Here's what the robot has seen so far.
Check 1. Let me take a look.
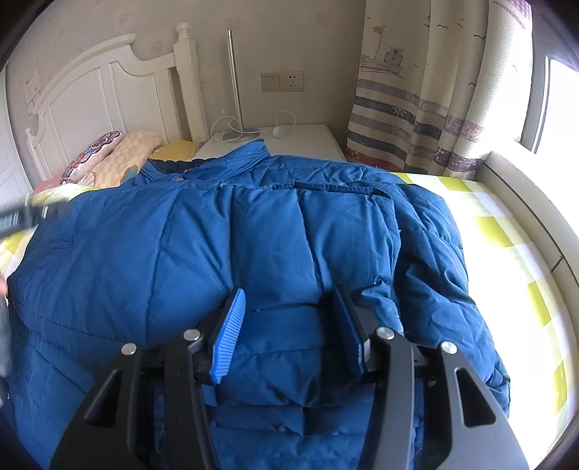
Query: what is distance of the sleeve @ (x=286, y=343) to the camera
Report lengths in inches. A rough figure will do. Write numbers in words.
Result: four inches
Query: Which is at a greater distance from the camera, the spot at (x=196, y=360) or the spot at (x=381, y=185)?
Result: the spot at (x=381, y=185)
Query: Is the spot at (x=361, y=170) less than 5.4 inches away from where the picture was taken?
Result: no
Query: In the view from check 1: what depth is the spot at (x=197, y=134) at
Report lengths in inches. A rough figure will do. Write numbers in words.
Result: thirty-four inches
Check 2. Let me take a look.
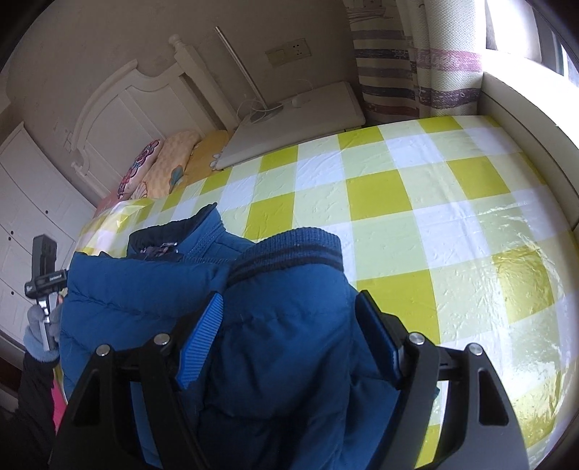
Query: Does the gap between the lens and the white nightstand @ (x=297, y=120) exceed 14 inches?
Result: yes
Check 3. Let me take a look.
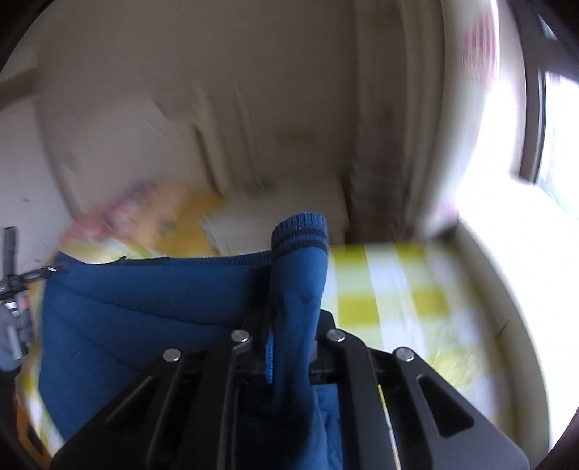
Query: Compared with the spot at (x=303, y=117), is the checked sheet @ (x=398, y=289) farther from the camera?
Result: no
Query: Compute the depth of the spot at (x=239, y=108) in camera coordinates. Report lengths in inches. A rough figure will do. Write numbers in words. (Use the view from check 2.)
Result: thirty-six inches
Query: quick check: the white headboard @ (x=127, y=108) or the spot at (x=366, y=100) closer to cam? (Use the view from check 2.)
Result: the spot at (x=366, y=100)
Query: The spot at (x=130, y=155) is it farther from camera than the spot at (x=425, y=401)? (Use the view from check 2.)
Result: yes
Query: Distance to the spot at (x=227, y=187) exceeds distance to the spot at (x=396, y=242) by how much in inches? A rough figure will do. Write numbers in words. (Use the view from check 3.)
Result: twenty-eight inches
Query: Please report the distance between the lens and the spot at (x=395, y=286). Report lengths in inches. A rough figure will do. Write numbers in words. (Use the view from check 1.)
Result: five inches
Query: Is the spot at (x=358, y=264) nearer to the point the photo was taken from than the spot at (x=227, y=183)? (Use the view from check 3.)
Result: yes
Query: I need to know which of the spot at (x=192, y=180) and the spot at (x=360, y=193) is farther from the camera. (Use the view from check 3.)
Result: the spot at (x=192, y=180)
